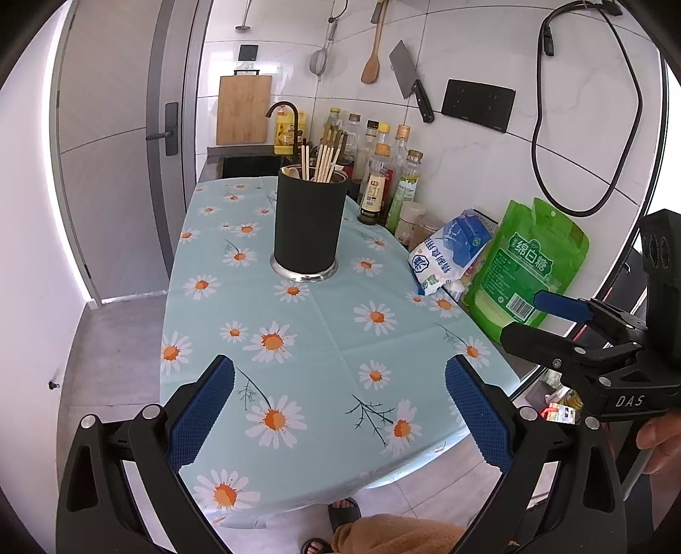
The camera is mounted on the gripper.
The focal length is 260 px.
> In screen terms, is the black cylindrical utensil holder at 308,206 up or down from the cleaver at 410,83?
down
> Is the black cylindrical utensil holder at 308,206 over 0.2 metres across?
No
> The green bag at 537,251 stays put; to reach it, must the cleaver at 410,83 move farther from the camera or closer to it?
closer
> Direction check: does moving the green bag at 537,251 to the black cylindrical utensil holder at 308,206 mean going left or right in the image?
left
> In the photo, compared with the green bag at 537,251, is the cleaver at 410,83 down or up?
up
> quick one: does the cleaver at 410,83 move right or left to get to the green bag at 537,251?
right
